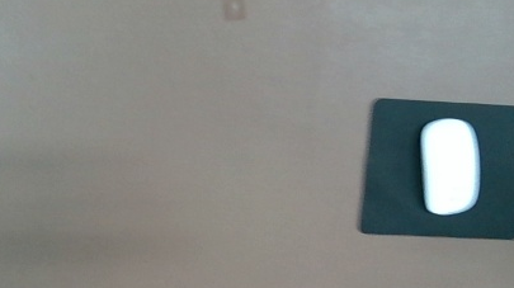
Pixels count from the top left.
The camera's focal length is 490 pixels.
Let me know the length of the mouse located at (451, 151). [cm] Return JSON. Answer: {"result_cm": 11.1}
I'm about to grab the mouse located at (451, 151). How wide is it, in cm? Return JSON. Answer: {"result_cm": 6.5}
